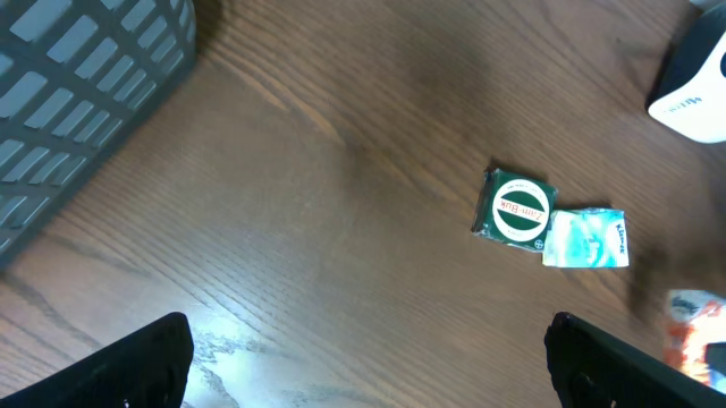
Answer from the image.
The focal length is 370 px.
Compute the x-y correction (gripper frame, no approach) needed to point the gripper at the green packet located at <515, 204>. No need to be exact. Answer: right 135 millimeters / down 73 millimeters
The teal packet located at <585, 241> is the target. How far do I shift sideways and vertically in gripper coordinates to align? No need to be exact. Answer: right 200 millimeters / down 105 millimeters
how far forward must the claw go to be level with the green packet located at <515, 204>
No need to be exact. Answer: 227 millimeters
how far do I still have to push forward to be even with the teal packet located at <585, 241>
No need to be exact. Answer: 214 millimeters
